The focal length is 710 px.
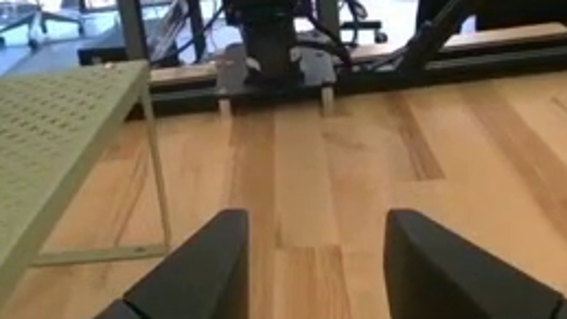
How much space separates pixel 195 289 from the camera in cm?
7.8

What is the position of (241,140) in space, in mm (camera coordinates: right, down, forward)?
(-39, -18, 662)

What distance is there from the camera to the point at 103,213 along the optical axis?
1.831 ft

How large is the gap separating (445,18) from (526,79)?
0.10 meters

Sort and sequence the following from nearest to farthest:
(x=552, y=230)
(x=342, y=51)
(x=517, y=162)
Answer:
(x=552, y=230), (x=517, y=162), (x=342, y=51)

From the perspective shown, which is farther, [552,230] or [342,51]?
[342,51]

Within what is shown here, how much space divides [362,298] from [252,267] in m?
0.08

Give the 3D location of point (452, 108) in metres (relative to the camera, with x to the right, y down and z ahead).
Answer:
(0.160, -0.050, 0.679)

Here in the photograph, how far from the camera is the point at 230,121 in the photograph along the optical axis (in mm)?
716

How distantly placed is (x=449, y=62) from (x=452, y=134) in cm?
14.7

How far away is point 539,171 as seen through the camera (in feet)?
1.77

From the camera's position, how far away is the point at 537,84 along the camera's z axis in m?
0.71

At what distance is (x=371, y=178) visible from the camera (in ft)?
1.85

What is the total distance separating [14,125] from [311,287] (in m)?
0.20

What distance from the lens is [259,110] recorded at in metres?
0.73

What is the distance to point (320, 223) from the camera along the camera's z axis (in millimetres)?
505

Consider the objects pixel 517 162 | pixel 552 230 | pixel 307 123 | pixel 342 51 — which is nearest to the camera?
pixel 552 230

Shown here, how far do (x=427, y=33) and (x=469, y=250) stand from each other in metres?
0.67

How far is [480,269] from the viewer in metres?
0.08

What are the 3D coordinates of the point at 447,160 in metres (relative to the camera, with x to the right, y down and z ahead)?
(0.132, 0.000, 0.578)

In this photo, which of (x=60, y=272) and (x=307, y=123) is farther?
(x=307, y=123)

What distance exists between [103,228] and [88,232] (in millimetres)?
12
